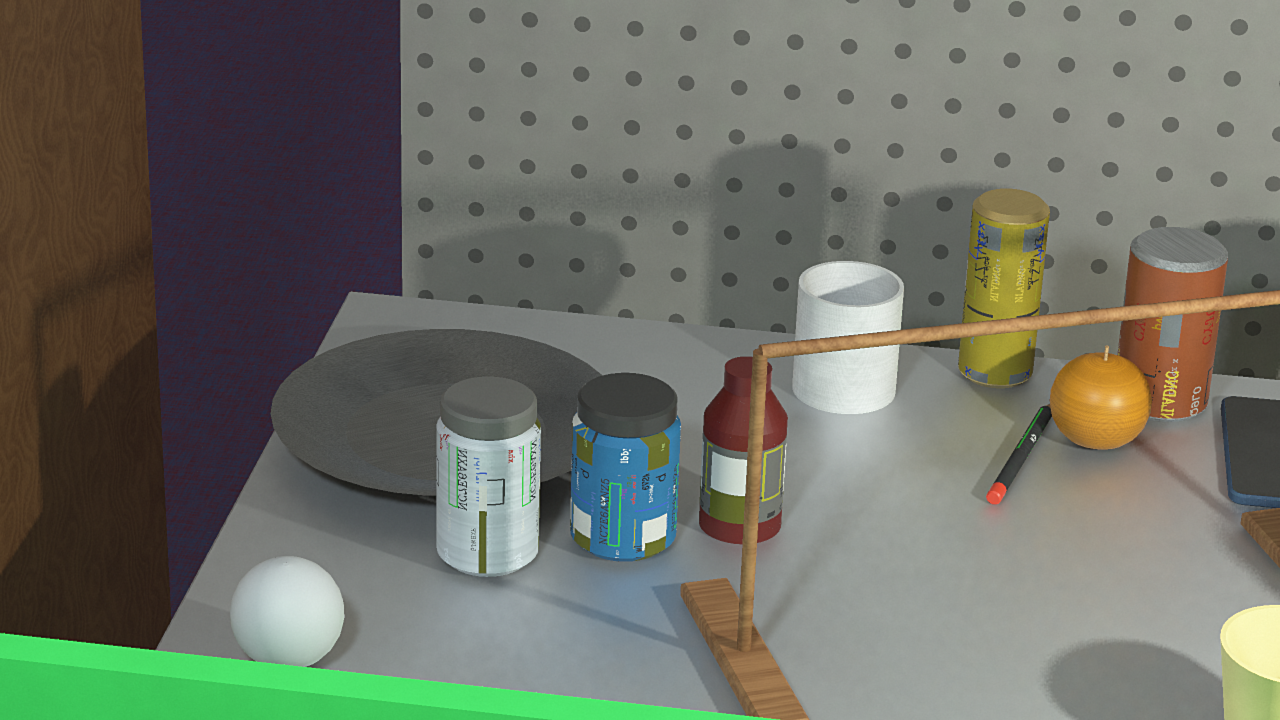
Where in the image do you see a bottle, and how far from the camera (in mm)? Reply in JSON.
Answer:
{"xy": [732, 458], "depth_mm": 1851}

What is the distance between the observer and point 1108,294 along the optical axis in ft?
7.668

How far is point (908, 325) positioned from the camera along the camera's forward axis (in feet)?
7.794

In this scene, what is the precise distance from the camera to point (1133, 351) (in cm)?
202.6

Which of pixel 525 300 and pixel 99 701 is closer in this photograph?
pixel 99 701

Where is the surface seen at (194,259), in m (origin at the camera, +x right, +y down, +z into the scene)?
(-0.618, -0.139, 4.091)

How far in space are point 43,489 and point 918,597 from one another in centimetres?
60.5

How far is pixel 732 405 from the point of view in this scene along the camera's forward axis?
1.846 metres

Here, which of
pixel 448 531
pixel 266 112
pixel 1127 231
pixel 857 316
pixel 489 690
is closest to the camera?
pixel 489 690

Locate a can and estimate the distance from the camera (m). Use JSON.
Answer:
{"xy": [1003, 284], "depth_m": 2.036}

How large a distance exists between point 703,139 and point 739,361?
50.3 centimetres

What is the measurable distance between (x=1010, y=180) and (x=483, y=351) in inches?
19.00

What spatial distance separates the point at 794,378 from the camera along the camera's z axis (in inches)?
81.02

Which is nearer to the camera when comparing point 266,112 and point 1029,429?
point 1029,429

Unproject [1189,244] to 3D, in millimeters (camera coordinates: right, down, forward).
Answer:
(375, -79, 2011)

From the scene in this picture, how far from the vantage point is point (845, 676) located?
1.748m

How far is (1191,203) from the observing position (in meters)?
2.291

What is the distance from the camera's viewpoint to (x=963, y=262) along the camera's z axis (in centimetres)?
234.3
